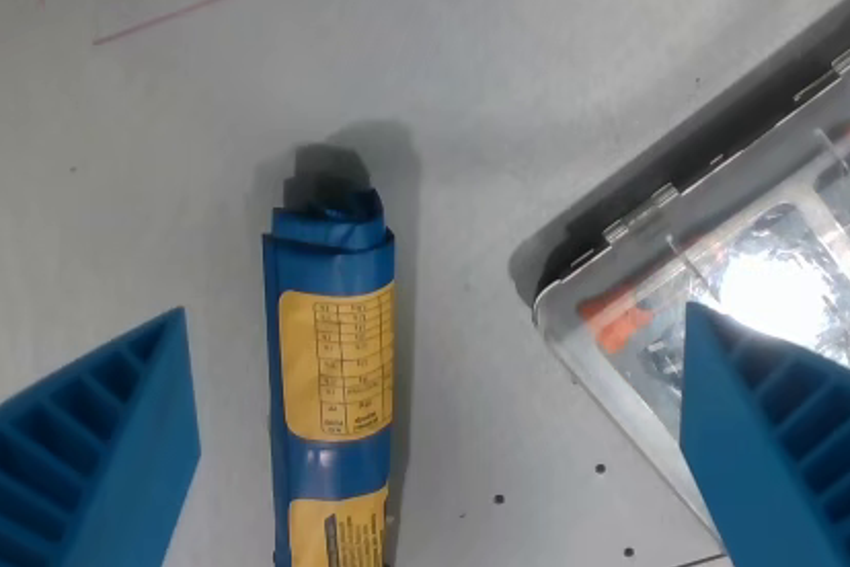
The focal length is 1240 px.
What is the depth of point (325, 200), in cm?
36.3
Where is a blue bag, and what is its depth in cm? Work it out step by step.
Position in the image: (333, 440)
Opposite edges: (269, 401), (393, 401)
Size in the image = 393 - 269 = 124 px
Actual size ≈ 3.8 cm
Depth = focal length × actual size / size in the image = 1240 × 3.8 / 124 = 38.0 cm
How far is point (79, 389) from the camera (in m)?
0.13
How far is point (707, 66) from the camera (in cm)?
36.2
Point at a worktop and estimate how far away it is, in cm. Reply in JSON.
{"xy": [604, 83], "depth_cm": 36.3}
